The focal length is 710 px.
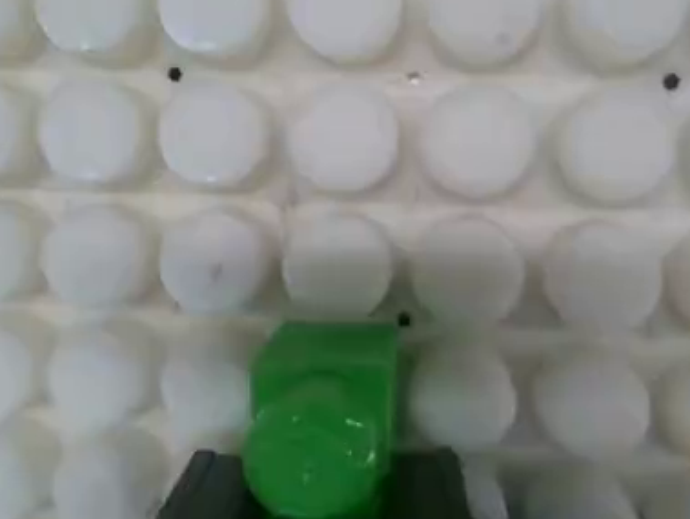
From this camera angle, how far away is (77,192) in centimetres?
19.0

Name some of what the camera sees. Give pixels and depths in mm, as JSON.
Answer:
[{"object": "green block", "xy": [314, 492], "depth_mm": 125}]

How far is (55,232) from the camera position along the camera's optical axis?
0.181 m

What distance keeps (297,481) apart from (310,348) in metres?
0.034

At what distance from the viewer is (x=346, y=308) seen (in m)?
0.173

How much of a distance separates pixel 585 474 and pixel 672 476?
21 mm

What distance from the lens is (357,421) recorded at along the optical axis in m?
0.127

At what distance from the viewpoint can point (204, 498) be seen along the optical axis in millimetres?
125

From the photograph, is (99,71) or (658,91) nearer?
(658,91)

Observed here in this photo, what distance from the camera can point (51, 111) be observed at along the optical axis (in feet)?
0.579

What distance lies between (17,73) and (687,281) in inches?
6.94

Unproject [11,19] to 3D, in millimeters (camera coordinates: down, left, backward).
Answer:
(-60, 83, -177)

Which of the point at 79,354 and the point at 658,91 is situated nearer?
the point at 658,91

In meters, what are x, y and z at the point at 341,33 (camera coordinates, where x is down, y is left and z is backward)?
(-0.052, 0.001, -0.163)

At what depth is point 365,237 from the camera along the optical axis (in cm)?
17.0

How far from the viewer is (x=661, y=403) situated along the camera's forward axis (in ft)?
0.541

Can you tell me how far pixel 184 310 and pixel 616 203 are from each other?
4.47 inches
